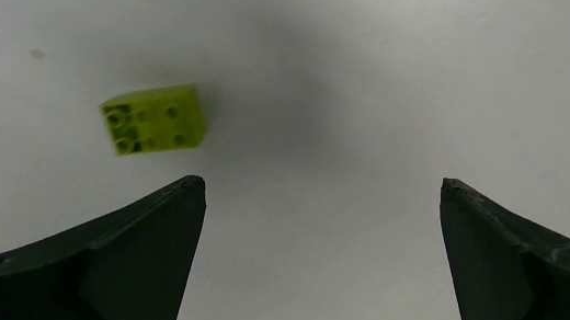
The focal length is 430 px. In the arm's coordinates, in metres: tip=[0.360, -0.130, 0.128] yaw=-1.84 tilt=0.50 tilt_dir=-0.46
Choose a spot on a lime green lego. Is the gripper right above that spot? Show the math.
Lime green lego: pixel (148, 121)
Where the gripper would land: (308, 93)
Error right in the picture ≈ -0.088 m
Error up in the picture ≈ -0.008 m
Picture right, in the arm's axes = (cos(yaw), sin(yaw)) = (cos(-1.84), sin(-1.84)) = (-0.266, -0.964)
Picture up, in the arm's axes = (-sin(yaw), cos(yaw)) = (0.964, -0.266)
Move = error right × picture right + error up × picture up = -0.088 × (-0.266, -0.964) + (-0.008) × (0.964, -0.266) = (0.016, 0.087) m
Goal = tip + move = (0.360, -0.130) + (0.016, 0.087) = (0.376, -0.043) m
Distance to move = √(0.016² + 0.087²) = 0.088 m
Lined up (within 0.02 m)? 0.088 ≥ 0.02, so no
